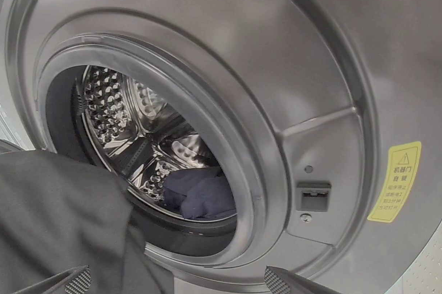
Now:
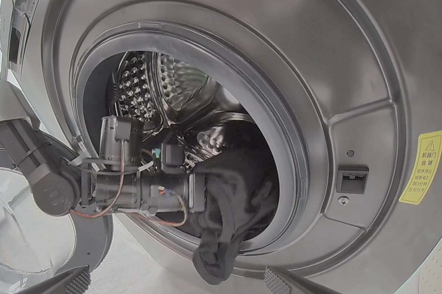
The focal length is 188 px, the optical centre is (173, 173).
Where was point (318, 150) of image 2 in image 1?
[272, 165]
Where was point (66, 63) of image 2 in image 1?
[30, 73]
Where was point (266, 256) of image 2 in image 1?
[235, 270]
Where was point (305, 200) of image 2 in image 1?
[264, 217]
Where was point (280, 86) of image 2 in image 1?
[225, 98]
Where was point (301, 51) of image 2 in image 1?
[245, 58]
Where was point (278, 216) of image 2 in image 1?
[239, 232]
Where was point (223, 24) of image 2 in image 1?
[162, 34]
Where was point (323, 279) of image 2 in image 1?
hidden
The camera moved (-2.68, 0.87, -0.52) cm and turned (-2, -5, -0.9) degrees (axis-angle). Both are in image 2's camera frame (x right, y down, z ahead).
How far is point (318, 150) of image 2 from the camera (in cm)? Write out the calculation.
In image 1: (272, 165)
Lens distortion: too large to triangulate
Estimated depth ≈ 10.5 cm
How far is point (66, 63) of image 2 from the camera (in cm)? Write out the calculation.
In image 1: (30, 73)
Lens distortion: too large to triangulate
Estimated depth ≈ 19.8 cm
